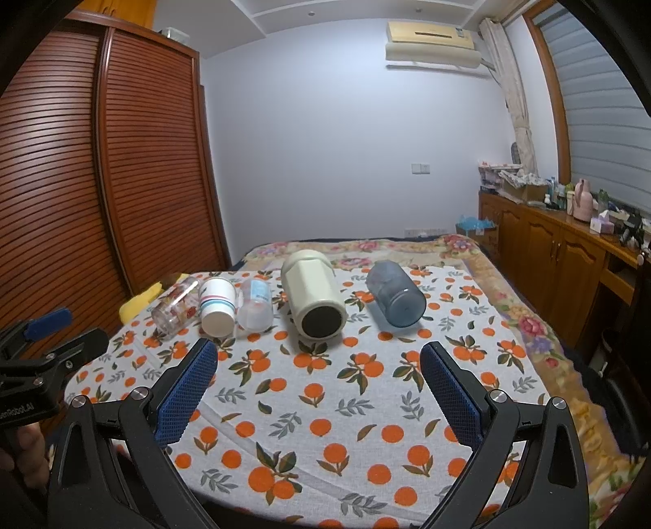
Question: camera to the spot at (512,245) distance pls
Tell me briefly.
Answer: It's roughly 1.436m from the lens.

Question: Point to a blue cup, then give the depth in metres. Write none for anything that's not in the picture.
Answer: (396,294), 0.322m

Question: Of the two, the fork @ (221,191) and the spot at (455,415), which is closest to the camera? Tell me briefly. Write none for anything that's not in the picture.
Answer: none

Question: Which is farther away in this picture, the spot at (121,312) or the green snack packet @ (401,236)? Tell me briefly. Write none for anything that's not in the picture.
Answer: none

